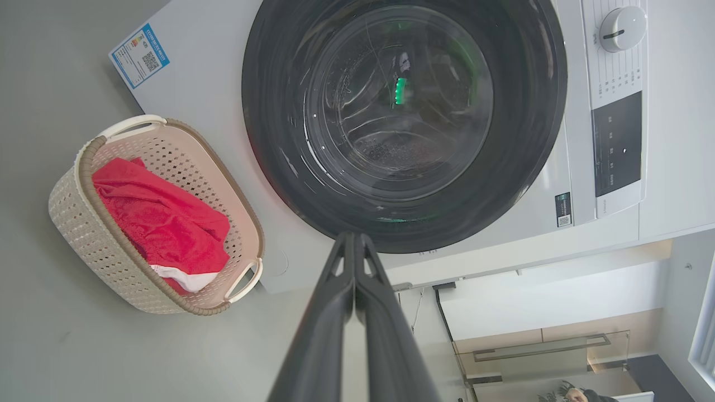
Nearer to camera: point (66,313), or point (127,42)? Tell me briefly. For point (66,313) versus point (127,42), closer to the camera is point (66,313).
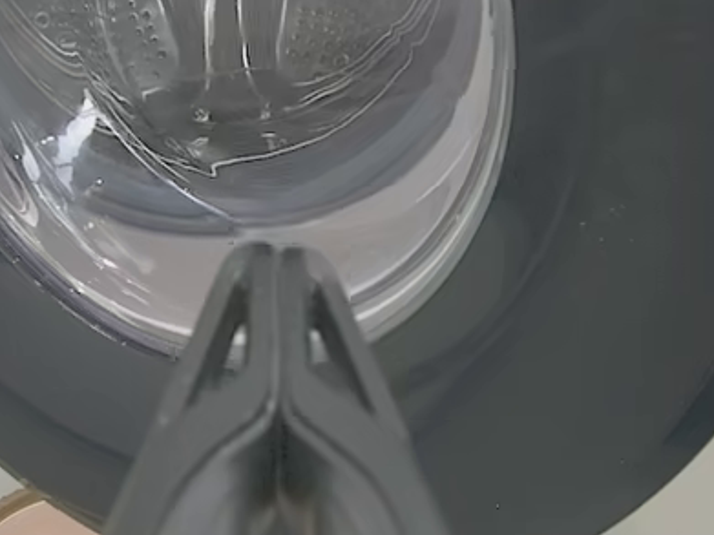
Nearer to camera: point (510,388), or point (254,141)? Tell me briefly. For point (510,388) versus point (254,141), closer to the camera is point (510,388).
